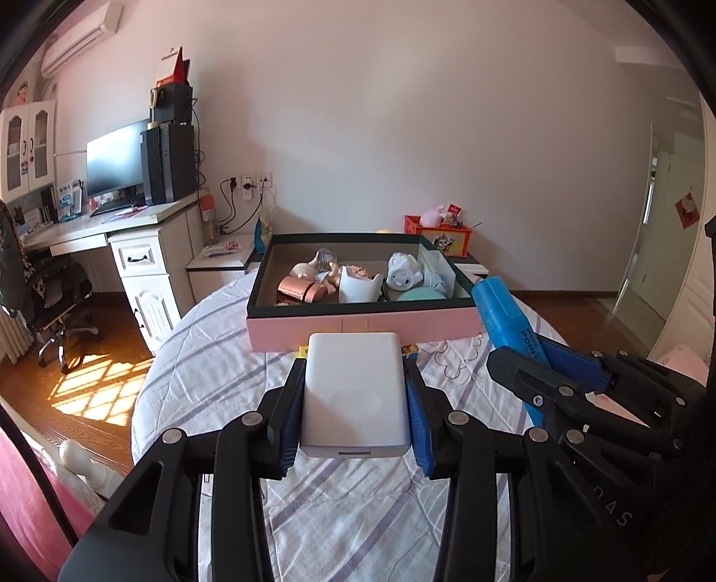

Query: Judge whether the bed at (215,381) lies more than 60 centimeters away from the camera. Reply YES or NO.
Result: NO
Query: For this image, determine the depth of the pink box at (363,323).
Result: roughly 29.6 centimeters
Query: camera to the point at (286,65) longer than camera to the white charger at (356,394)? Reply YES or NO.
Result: YES
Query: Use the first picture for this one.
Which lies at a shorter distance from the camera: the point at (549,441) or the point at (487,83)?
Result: the point at (549,441)
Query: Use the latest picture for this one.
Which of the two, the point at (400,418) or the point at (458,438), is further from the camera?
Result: the point at (400,418)
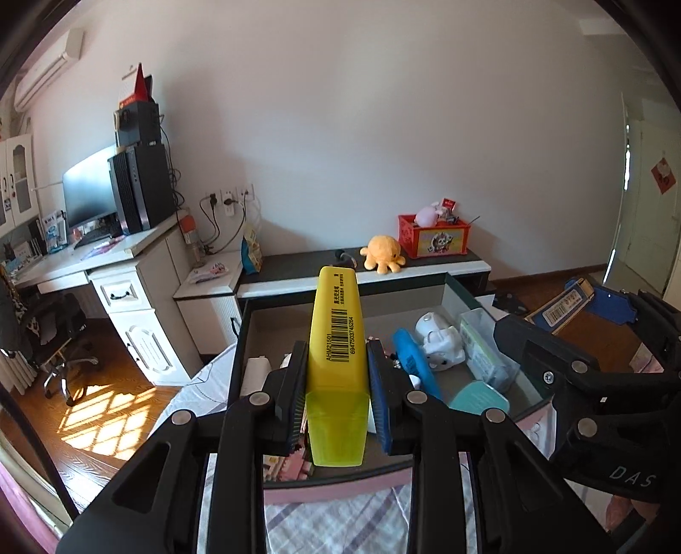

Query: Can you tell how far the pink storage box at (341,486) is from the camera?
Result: roughly 13.6 centimeters
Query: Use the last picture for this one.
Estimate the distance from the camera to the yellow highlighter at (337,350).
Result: roughly 10.6 centimeters
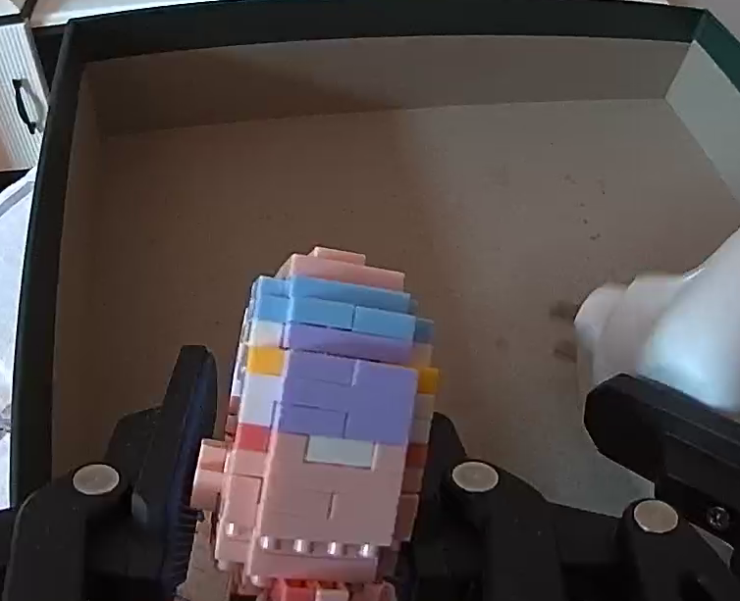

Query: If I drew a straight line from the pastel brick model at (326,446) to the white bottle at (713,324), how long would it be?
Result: roughly 8.1 centimeters
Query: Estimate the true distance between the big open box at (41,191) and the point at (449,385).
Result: roughly 12.7 centimeters
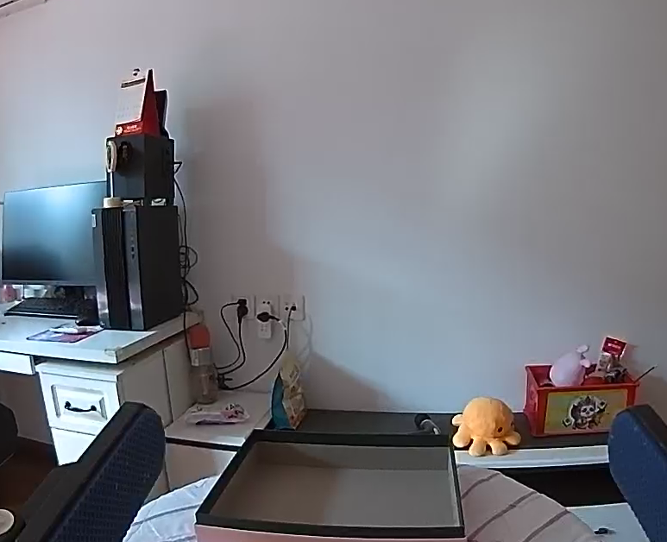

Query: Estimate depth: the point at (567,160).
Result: roughly 156.4 centimeters
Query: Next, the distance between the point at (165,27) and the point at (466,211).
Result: roughly 129.2 centimeters
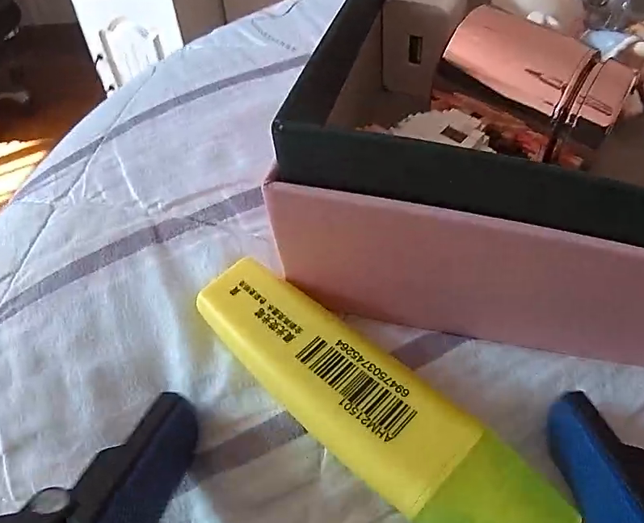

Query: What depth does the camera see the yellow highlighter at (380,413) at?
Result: roughly 9.7 centimeters
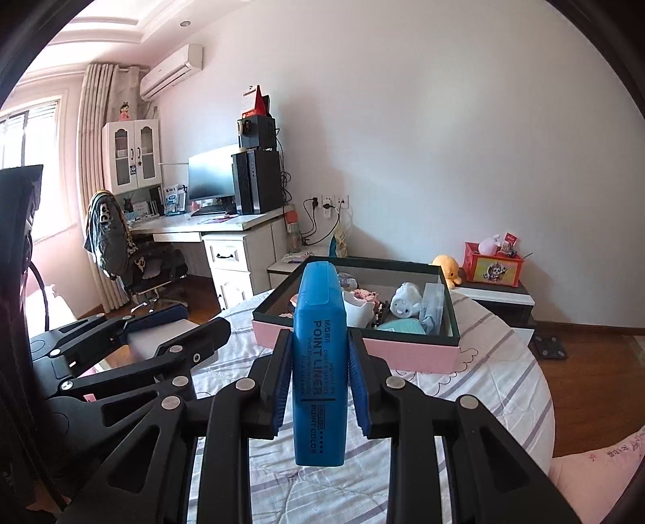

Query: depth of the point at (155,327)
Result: roughly 13.8 centimeters
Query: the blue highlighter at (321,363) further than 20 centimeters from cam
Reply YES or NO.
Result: NO
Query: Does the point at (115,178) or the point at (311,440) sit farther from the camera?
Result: the point at (115,178)
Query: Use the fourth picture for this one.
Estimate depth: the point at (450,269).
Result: roughly 166.3 centimeters
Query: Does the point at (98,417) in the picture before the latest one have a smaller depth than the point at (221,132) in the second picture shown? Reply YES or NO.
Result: YES
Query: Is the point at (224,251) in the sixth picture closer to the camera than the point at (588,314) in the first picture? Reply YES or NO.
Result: YES
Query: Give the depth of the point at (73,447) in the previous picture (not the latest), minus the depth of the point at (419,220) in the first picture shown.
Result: -137.5 centimeters
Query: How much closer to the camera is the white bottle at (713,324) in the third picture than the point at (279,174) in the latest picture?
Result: 135.0 centimeters
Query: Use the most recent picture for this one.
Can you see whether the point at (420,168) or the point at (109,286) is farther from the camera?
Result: the point at (109,286)
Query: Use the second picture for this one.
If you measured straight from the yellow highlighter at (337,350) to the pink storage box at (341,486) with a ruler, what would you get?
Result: roughly 11.3 centimeters
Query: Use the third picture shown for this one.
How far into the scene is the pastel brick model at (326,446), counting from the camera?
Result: roughly 6.8 centimeters
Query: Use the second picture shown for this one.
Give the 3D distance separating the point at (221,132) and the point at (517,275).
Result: roughly 213.5 centimeters
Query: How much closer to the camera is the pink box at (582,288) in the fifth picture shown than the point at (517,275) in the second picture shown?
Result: 155.8 centimeters
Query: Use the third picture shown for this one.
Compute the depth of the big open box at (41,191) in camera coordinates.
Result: roughly 13.7 centimeters
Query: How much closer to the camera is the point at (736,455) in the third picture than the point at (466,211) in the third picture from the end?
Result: 155.2 centimeters
